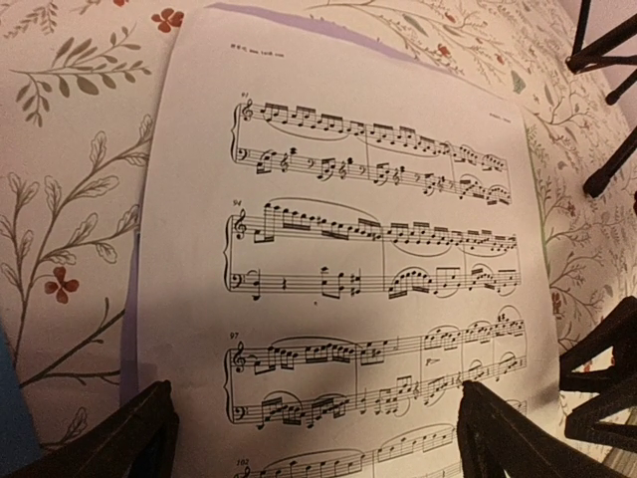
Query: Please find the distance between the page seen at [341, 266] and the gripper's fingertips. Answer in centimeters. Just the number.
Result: 5.4
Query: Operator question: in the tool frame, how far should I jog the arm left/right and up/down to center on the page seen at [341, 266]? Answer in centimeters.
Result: 1.0 right, 2.1 up
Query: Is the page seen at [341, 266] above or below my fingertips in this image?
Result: above
